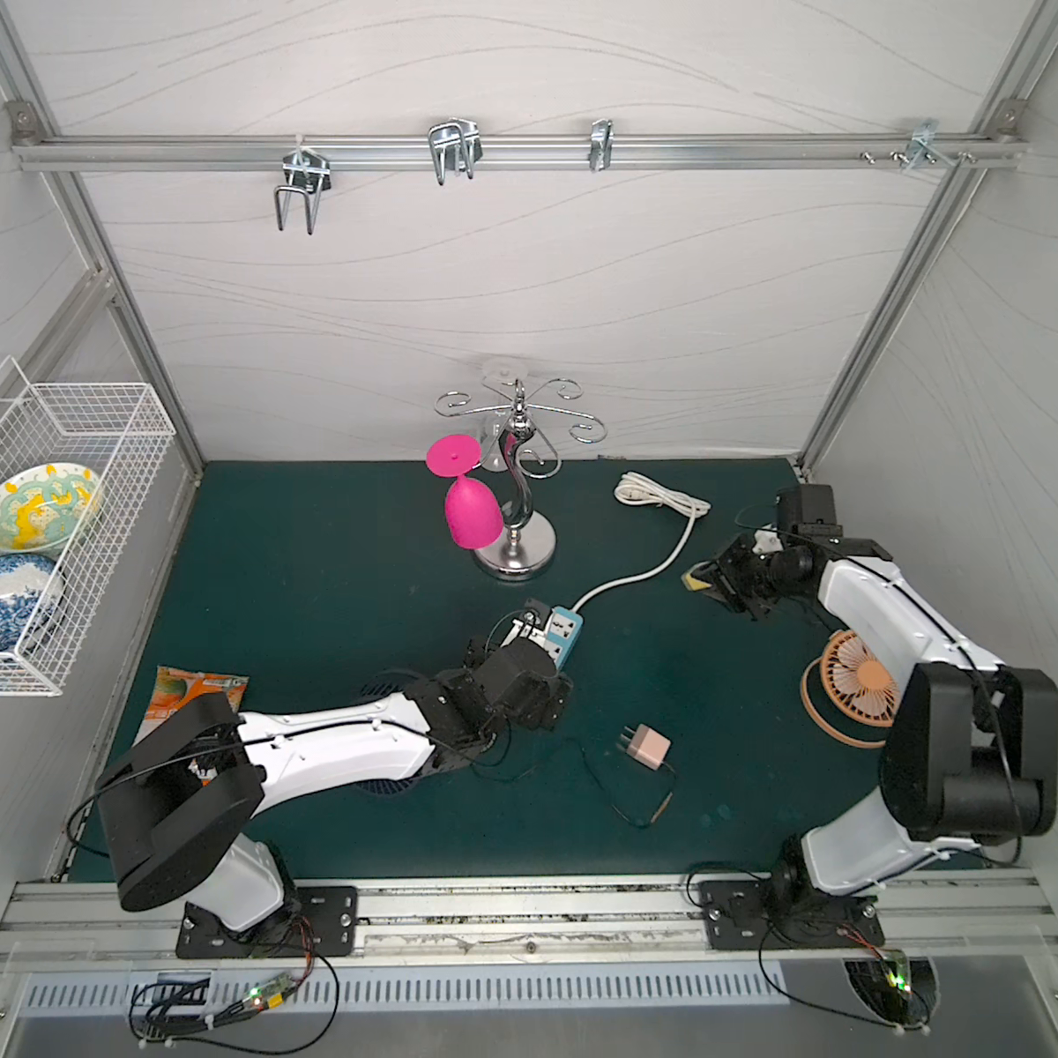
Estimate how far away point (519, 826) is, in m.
0.824
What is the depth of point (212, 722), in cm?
46.2
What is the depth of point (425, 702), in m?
0.616
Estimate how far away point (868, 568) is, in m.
0.627
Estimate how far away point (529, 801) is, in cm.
84.9
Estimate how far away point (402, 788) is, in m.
0.797
